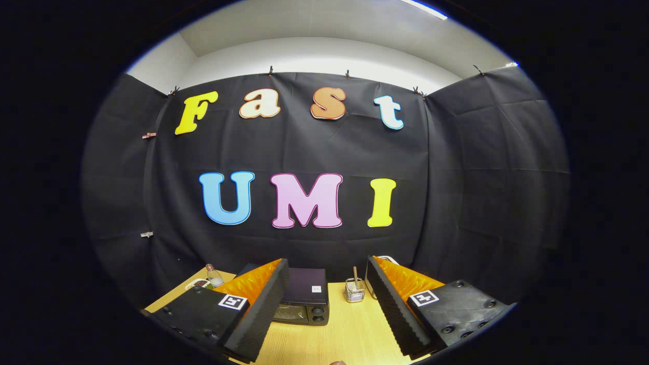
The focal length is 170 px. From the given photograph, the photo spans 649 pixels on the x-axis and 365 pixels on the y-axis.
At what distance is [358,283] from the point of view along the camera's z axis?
60.7cm

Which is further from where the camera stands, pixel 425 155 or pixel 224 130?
pixel 425 155

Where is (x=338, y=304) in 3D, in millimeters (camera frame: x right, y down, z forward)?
(57, 584, 527)

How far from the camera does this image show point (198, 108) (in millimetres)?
735

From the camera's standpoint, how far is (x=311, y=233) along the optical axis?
82.4 centimetres

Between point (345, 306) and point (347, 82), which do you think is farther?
point (347, 82)

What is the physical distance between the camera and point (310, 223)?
2.708ft

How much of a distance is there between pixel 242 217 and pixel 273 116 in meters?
0.625

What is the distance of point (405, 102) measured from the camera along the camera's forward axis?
3.079 feet

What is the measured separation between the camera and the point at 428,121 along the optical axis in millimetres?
940

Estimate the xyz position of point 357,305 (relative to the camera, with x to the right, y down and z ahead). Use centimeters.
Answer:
(13.4, 58.0, 51.1)

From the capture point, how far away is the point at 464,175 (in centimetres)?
70.3

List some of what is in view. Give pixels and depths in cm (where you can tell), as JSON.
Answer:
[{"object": "small clear glass holder", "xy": [354, 290]}, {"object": "toaster oven", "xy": [305, 300], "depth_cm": 37.1}, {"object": "little glass bottle", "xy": [214, 275]}, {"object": "pale wooden table", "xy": [349, 329]}]

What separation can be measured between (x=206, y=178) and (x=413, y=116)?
133.0 centimetres

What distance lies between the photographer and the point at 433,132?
2.985 ft

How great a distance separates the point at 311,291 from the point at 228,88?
125.1cm

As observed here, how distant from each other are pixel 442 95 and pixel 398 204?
0.926m
